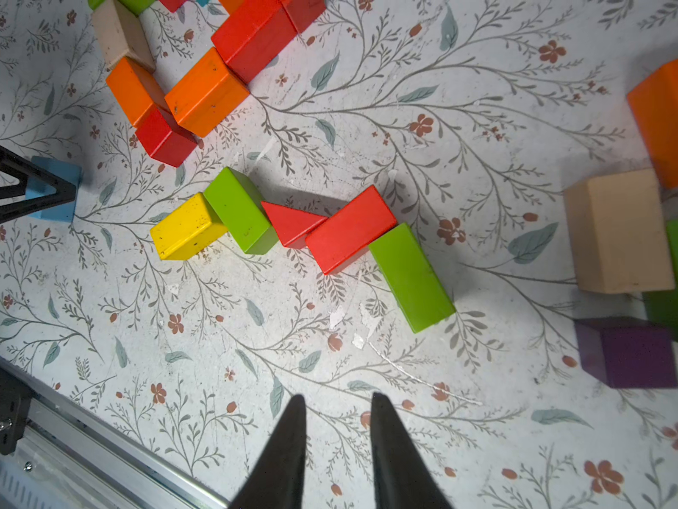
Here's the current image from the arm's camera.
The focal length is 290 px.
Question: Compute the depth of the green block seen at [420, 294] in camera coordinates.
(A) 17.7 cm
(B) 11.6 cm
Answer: A

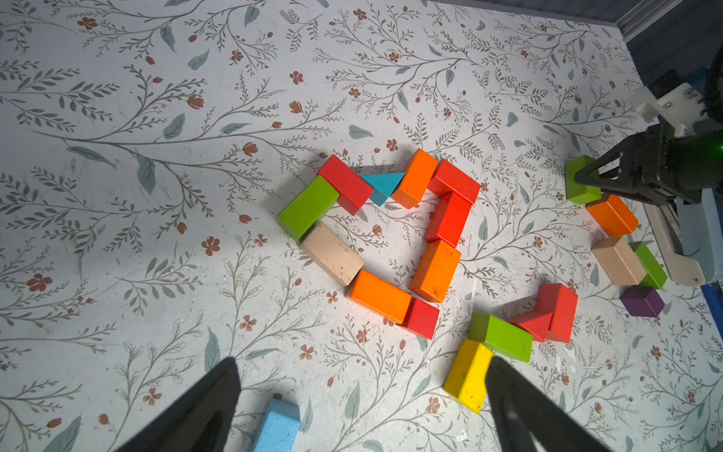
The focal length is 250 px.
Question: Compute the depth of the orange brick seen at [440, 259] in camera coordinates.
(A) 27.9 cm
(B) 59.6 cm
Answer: A

